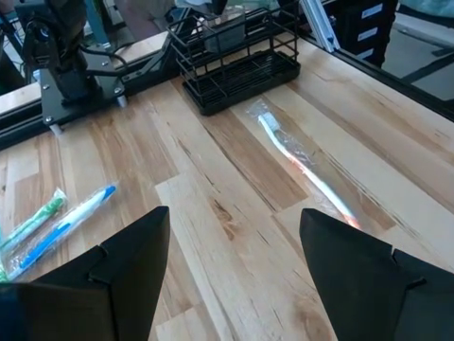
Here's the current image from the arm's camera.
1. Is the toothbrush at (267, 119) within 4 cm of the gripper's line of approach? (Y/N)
N
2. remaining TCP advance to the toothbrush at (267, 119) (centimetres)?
28.5 cm
